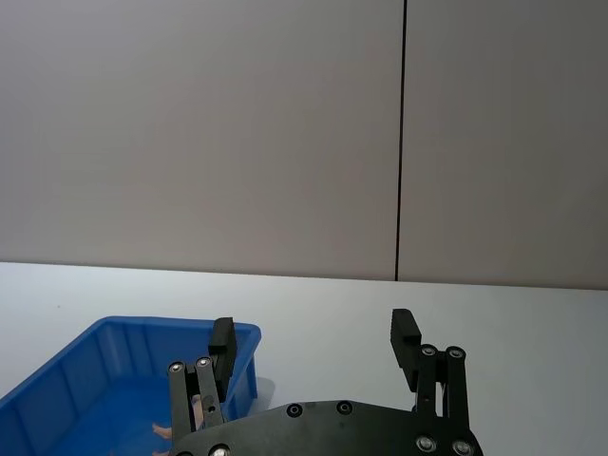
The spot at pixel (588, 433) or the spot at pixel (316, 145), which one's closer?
the spot at pixel (588, 433)
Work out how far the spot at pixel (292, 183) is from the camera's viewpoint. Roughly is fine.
58 cm
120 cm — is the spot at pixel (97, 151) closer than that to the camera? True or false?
true
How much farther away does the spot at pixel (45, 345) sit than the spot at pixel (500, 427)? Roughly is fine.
15 cm
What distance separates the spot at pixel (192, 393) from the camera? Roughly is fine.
14 cm
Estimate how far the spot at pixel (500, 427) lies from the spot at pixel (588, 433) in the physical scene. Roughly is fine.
7 cm
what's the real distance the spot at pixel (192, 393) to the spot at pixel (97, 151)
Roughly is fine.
60 cm
